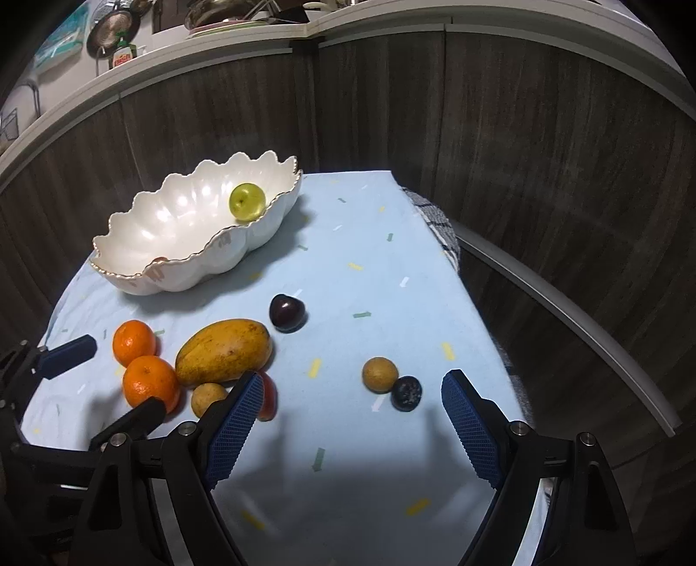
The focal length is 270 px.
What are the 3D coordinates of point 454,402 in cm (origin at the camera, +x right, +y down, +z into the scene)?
(4.2, 4.2, 9.8)

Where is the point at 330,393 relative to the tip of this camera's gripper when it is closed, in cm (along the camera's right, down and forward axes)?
(-1.5, 2.5, 3.8)

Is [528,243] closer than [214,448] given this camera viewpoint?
No

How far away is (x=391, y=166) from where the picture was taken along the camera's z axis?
451 mm

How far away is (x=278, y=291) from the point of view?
0.777 feet

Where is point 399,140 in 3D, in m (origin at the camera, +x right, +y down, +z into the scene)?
(0.083, -0.276, 0.402)

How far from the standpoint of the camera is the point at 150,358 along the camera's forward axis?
0.15 meters

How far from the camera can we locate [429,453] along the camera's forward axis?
0.443ft

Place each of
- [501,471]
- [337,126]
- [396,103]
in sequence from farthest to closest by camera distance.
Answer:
[337,126] > [396,103] > [501,471]

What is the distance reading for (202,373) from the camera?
0.498ft

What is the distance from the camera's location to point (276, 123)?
20.48 inches

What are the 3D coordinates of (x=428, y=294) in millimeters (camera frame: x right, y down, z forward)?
(65, -4, 221)

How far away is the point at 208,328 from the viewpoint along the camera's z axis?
0.559ft

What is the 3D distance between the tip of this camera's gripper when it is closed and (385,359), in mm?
40

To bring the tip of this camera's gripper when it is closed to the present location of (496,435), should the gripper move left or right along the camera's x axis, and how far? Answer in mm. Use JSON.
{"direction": "right", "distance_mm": 44}

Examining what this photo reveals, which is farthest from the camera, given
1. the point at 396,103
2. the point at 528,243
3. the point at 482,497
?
the point at 396,103

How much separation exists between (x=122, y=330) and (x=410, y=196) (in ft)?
1.28

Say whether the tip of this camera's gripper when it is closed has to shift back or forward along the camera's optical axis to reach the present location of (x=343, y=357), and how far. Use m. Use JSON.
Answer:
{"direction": "forward", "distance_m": 0.057}

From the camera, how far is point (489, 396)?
6.04 inches

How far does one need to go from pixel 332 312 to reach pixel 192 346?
112mm

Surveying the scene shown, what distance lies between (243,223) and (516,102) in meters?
0.38

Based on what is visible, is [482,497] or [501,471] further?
[482,497]

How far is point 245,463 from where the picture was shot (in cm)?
13.3

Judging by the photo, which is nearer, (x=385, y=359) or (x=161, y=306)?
(x=385, y=359)

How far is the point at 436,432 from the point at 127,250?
400 mm

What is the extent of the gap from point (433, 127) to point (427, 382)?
36.4 cm

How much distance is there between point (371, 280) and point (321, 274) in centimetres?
4.7
